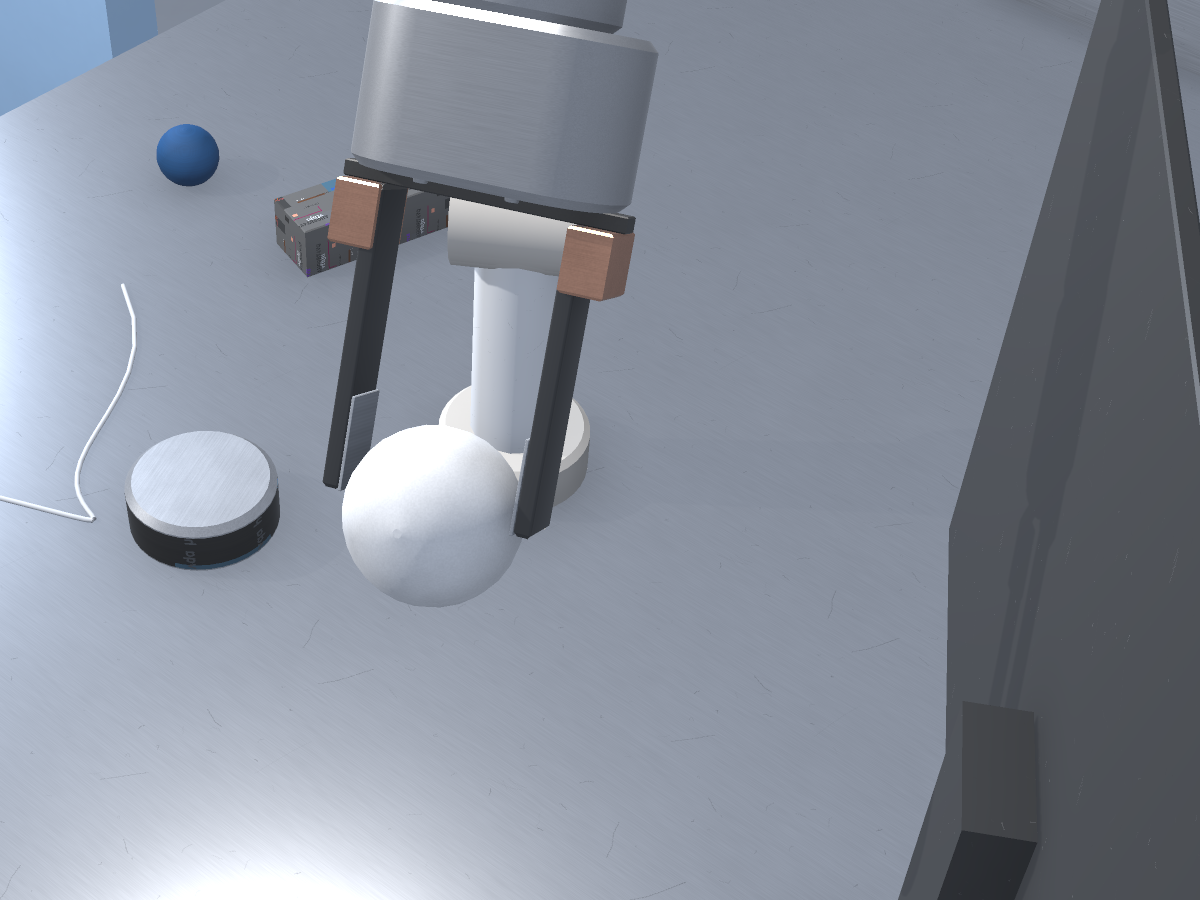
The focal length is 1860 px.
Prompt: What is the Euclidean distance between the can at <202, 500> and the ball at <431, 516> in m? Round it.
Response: Close to 0.4 meters.

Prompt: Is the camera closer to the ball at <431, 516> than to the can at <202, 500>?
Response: Yes

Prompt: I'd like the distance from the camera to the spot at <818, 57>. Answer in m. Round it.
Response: It's 1.5 meters away.

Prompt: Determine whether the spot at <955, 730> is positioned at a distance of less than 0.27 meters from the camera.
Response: No

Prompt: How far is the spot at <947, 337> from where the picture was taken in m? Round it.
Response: The camera is 1.2 meters from the spot at <947, 337>.

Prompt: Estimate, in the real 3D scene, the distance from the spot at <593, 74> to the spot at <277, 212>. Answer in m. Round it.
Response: roughly 0.7 meters

